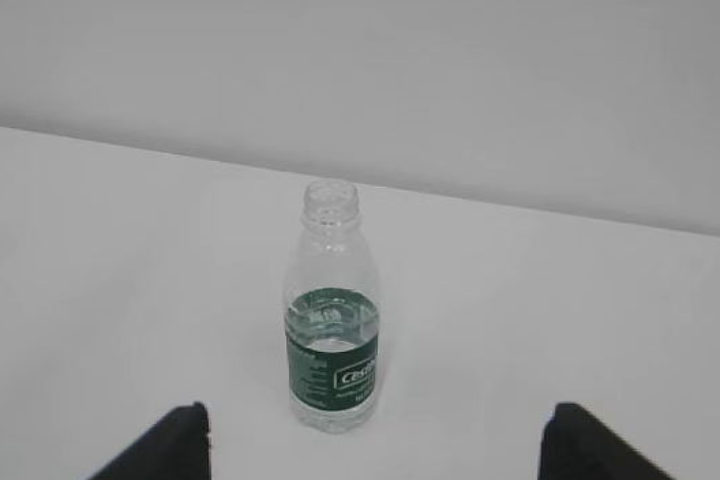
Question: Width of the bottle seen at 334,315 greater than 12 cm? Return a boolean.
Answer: false

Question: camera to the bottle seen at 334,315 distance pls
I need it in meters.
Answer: Depth: 0.387 m.

